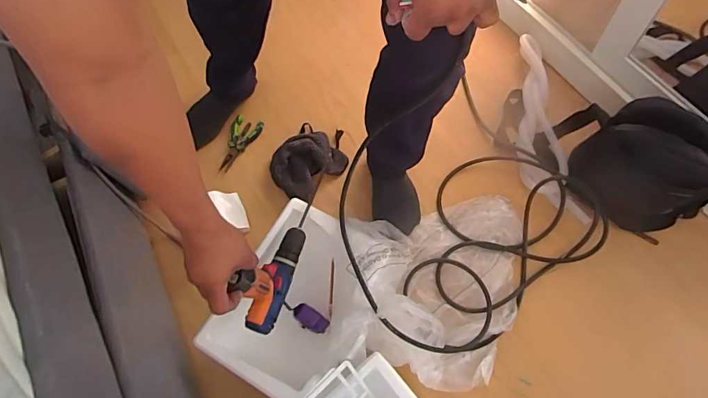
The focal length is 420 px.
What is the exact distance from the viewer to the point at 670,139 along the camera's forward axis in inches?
29.50

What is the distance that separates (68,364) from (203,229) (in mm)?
243

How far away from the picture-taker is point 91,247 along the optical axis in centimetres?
72.8

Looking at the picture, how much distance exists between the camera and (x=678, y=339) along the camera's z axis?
808mm

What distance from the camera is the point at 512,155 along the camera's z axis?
962mm

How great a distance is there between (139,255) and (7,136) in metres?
0.295

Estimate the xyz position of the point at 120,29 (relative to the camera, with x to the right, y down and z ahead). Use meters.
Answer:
(-0.172, -0.125, 0.317)

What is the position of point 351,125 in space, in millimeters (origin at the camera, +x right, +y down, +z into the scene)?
(-5, -185, 1060)

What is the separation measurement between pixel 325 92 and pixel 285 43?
0.193 m

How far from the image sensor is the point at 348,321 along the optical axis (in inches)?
28.91

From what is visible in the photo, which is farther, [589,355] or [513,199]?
[513,199]

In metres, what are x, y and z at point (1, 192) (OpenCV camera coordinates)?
(-0.513, -0.009, 0.627)

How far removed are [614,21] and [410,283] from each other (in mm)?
683

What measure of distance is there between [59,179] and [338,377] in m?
0.614

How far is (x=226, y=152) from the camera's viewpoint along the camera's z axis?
1058mm

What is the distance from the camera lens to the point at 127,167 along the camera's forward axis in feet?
3.162

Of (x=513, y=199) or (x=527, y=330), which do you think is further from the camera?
(x=513, y=199)

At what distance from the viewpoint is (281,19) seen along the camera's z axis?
1.183 meters

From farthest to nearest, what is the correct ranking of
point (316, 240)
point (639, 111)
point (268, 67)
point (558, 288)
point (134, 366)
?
point (268, 67)
point (316, 240)
point (558, 288)
point (639, 111)
point (134, 366)

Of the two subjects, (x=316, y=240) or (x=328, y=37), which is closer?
(x=316, y=240)

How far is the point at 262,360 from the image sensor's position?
0.761 m

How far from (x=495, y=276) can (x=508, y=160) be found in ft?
0.898

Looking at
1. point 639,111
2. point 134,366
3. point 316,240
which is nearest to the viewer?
point 134,366
